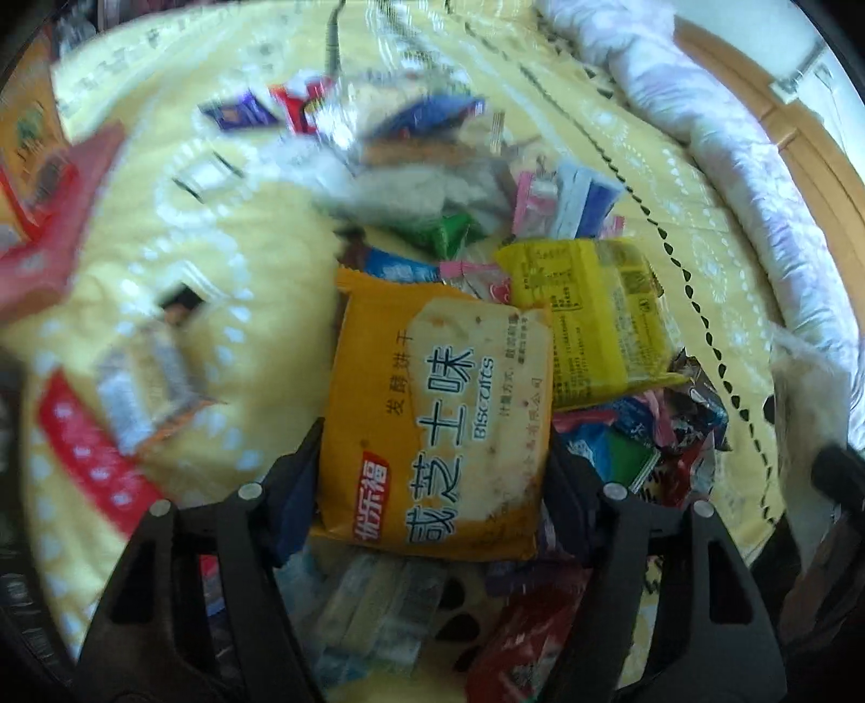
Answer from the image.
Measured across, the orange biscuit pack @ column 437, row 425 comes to 0.066 meters.
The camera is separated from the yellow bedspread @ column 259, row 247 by 0.147 meters.
